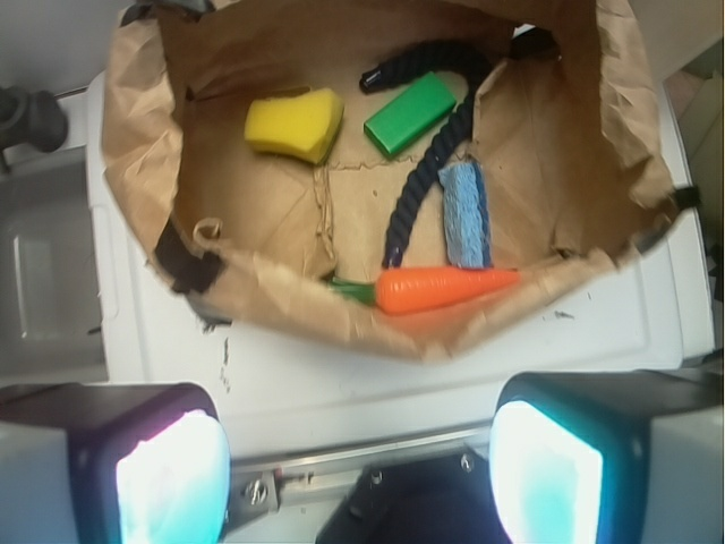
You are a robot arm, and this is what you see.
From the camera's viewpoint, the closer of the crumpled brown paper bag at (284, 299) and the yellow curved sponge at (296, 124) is the crumpled brown paper bag.
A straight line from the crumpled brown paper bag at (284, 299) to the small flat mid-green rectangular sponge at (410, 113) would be 7 inches long.
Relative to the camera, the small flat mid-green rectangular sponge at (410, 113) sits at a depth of 10 inches.
